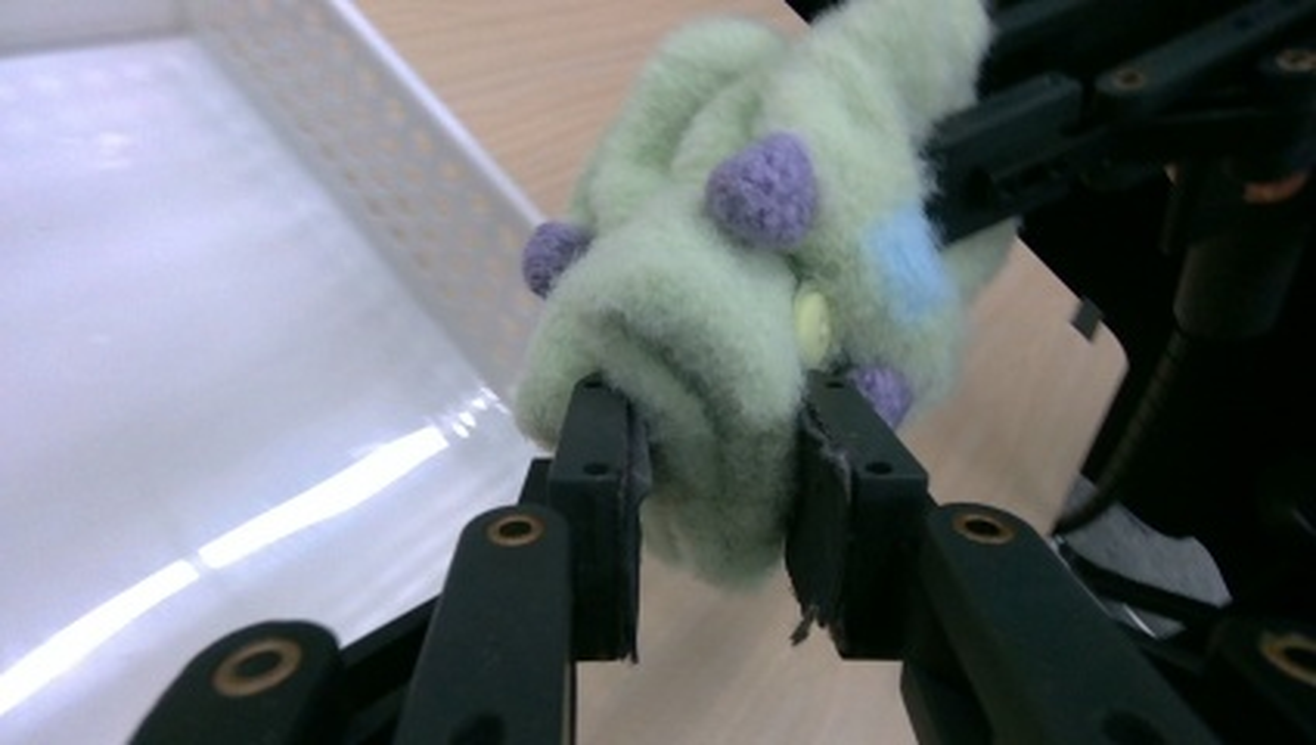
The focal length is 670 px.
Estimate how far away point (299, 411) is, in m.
0.229
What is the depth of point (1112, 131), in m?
0.120
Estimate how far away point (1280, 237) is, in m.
0.176
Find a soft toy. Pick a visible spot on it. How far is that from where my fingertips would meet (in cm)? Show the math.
Where the fingertips would meet: pixel (719, 411), depth ≈ 11.2 cm
Soft toy: pixel (743, 265), depth ≈ 8.9 cm
Ahead = object depth − fingertip depth = 8.9 − 11.2 = -2.3 cm
Right of the fingertips ≈ 0.1 cm
Down from the fingertips ≈ -2.1 cm
Straight-line distance = √(ahead² + right² + down²) = √((-2.3)² + 0.1² + (-2.1)²) = 3.1 cm
